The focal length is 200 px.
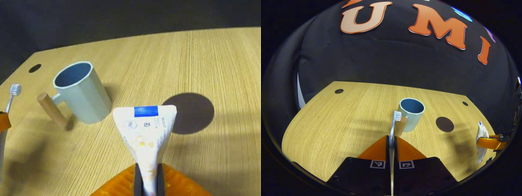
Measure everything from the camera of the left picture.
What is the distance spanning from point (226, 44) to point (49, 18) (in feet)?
1.92

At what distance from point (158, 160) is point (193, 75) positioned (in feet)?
0.88

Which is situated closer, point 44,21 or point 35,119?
point 35,119

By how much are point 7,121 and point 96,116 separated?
0.15m

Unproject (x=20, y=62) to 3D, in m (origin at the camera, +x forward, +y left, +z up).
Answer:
(0.798, 0.520, 0.175)

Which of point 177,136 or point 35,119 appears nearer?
point 177,136

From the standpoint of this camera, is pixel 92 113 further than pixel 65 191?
Yes

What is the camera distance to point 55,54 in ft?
2.23

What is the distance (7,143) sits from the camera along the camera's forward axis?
37.8 centimetres

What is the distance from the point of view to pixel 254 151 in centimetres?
21.0

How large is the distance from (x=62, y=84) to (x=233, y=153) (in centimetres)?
29.8

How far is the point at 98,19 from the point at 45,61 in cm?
26.9

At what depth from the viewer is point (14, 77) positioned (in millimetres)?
670

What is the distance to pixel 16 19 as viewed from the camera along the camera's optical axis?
2.061ft

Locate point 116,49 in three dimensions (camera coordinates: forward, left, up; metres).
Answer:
(0.551, 0.043, 0.158)

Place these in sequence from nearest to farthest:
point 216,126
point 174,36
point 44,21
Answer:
1. point 216,126
2. point 174,36
3. point 44,21

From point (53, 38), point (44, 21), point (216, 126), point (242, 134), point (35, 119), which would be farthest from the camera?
point (53, 38)

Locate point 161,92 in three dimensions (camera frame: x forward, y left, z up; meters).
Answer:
(0.355, -0.056, 0.010)

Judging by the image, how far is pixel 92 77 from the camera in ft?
1.00

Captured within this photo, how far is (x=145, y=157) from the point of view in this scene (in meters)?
0.14

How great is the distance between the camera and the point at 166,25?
0.52m

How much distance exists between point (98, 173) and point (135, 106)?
5.88 inches

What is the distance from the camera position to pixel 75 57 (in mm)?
604
